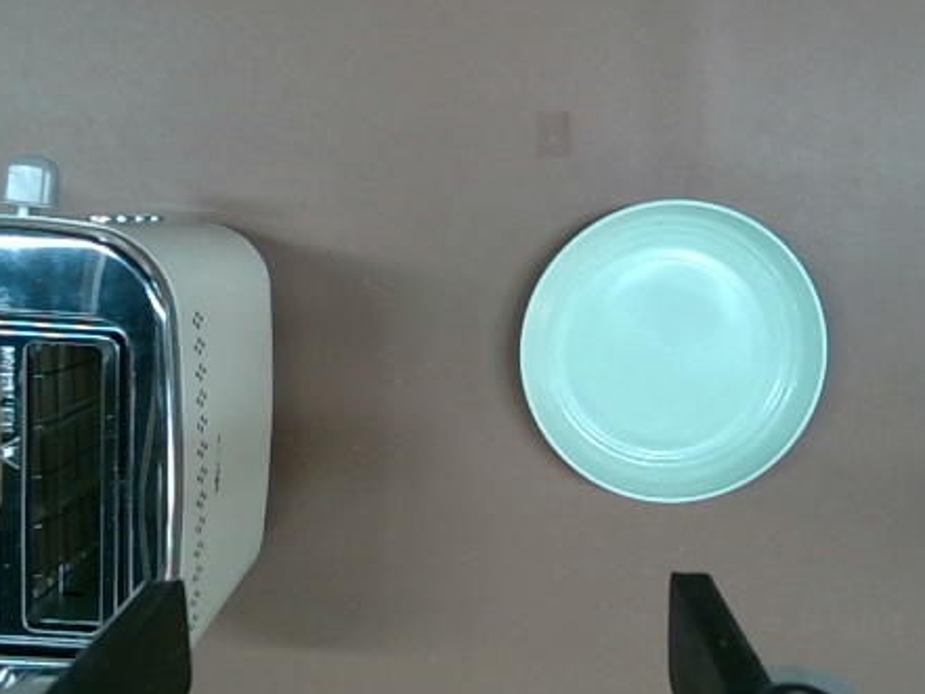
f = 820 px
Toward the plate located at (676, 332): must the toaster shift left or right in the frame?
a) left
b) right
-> b
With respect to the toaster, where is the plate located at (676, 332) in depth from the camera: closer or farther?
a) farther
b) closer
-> a
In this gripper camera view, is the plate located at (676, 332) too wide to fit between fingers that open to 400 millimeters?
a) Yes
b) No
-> b
